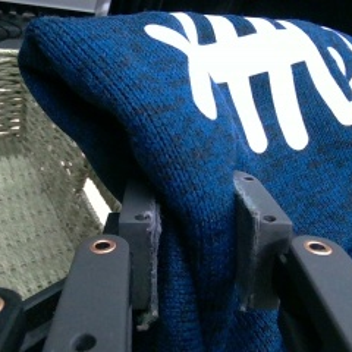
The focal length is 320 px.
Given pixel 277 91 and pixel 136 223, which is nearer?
pixel 136 223

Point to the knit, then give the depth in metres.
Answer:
(197, 248), 0.087 metres

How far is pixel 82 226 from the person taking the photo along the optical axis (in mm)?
289

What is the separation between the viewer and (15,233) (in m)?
0.301

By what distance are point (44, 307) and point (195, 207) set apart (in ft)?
0.141

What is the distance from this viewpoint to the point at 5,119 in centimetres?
35.0

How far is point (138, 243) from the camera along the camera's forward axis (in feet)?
0.253

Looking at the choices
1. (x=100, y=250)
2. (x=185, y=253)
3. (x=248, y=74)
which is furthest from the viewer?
(x=248, y=74)

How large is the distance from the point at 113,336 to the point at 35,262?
0.908ft

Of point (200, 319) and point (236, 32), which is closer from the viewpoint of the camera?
point (200, 319)

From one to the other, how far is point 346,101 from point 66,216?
0.261 m

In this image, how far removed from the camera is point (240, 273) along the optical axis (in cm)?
8.6

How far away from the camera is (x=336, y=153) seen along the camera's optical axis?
166 mm

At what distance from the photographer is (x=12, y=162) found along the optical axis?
0.352 meters

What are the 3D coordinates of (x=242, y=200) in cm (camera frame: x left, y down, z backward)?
(-1.8, 0.7, -8.6)

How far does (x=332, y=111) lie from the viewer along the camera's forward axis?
0.167 meters

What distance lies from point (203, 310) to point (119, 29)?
85 mm

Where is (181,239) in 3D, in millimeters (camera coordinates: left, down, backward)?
(-1, 18, -90)
